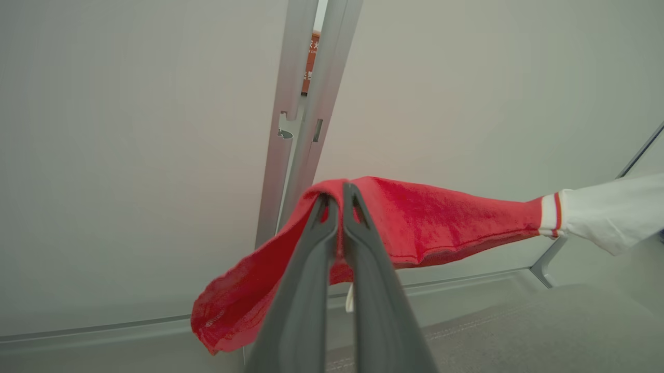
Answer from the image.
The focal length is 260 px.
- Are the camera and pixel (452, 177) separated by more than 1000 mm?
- Nope.
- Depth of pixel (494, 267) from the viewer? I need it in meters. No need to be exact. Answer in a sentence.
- From the viewpoint of this photo, pixel (494, 267) is 0.77 m away.
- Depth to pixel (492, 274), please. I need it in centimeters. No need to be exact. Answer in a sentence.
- The distance from the camera to pixel (492, 274) is 79 cm.
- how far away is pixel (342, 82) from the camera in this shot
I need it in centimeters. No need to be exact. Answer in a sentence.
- In camera coordinates, pixel (342, 82) has a depth of 33 cm.
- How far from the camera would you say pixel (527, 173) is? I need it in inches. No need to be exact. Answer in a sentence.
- Pixel (527, 173) has a depth from the camera of 22 in.
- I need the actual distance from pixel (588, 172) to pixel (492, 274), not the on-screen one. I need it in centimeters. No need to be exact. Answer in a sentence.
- The straight-line distance between pixel (588, 172) and pixel (492, 274) is 39 cm.
